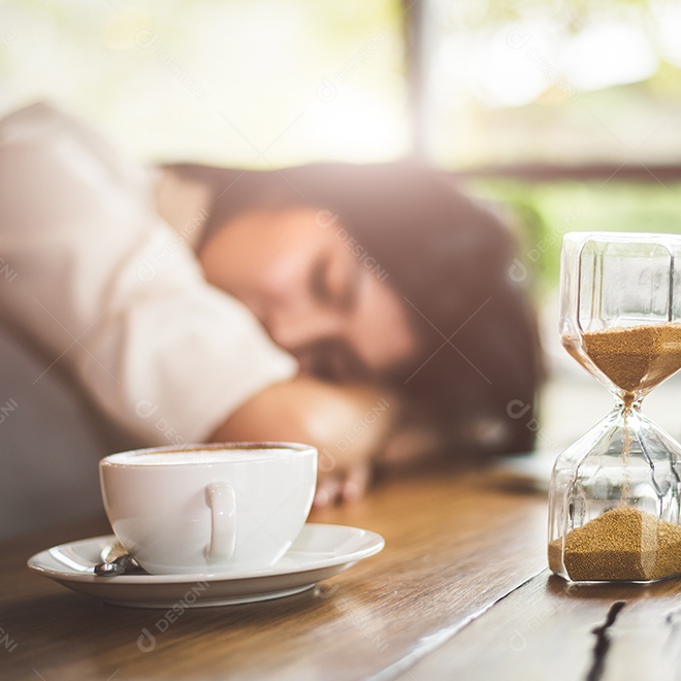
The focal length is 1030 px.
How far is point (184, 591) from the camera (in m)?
0.636
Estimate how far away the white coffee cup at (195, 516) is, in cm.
64.4
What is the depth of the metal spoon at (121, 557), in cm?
68.3
